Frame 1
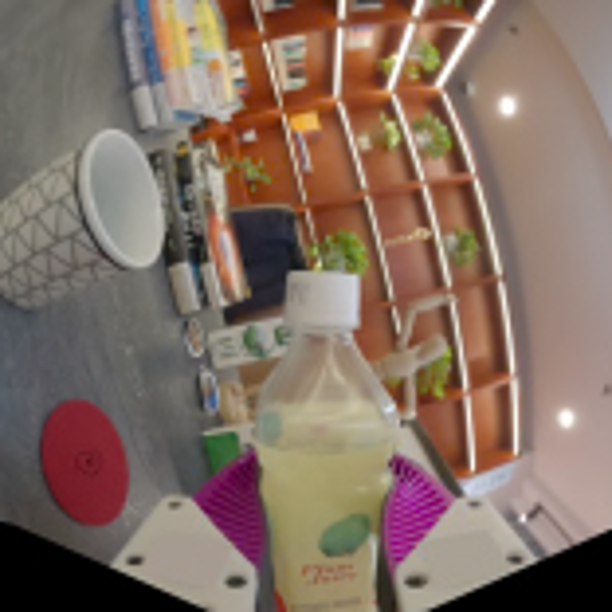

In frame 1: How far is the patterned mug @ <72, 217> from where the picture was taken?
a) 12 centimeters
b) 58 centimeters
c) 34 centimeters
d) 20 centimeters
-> a
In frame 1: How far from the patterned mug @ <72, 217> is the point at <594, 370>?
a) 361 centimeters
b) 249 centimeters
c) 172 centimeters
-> b
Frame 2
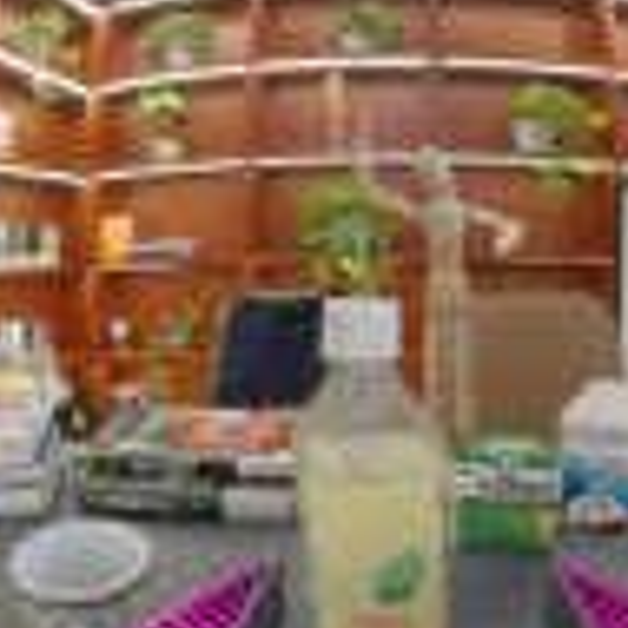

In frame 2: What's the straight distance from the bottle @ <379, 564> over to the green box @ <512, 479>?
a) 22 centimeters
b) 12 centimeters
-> a
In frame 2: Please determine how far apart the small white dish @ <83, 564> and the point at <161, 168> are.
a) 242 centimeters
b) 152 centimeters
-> a
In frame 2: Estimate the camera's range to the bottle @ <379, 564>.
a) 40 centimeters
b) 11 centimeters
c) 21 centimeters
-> c
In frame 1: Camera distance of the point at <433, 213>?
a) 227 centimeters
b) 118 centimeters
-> a
